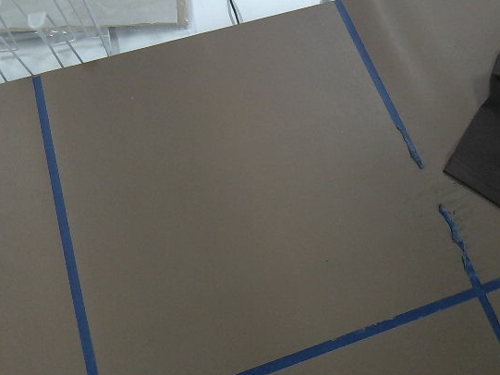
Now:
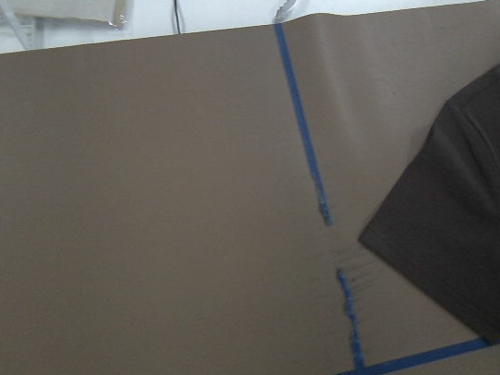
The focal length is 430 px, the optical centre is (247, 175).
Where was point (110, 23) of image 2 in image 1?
[177, 23]
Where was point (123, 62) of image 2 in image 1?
[210, 51]
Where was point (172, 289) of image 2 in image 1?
[296, 240]
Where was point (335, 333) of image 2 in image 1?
[447, 261]
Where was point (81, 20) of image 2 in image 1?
[150, 25]
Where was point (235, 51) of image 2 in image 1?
[306, 28]
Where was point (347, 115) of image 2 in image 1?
[417, 71]
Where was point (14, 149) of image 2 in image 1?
[132, 138]
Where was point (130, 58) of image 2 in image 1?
[216, 47]
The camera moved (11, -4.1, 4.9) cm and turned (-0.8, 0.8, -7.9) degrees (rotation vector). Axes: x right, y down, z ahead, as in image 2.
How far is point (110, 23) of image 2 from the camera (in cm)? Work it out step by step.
In image 1: (177, 23)
Lens distortion: small
With the camera's turn undone = (177, 23) rotated by (0.8, -0.8, 7.9) degrees = (193, 7)
Shift in x = 193 - 110 = 83 px
Pixels from centre = 193 - 247 = -54 px
Depth = (focal length * move right - pixels from centre * move ahead) / shift = (430 * 11 - (-54) * 4.9) / 83 = (4730 - (-264.6)) / 83 = 4994.6 / 83 = 60.2 cm
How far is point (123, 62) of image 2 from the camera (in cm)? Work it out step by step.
In image 1: (210, 51)
Lens distortion: small
With the camera's turn undone = (210, 51) rotated by (0.8, -0.8, 7.9) degrees = (222, 40)
Shift in x = 222 - 123 = 99 px
Pixels from centre = 222 - 247 = -25 px
Depth = (focal length * move right - pixels from centre * move ahead) / shift = (430 * 11 - (-25) * 4.9) / 99 = (4730 - (-122.5)) / 99 = 4852.5 / 99 = 49.0 cm
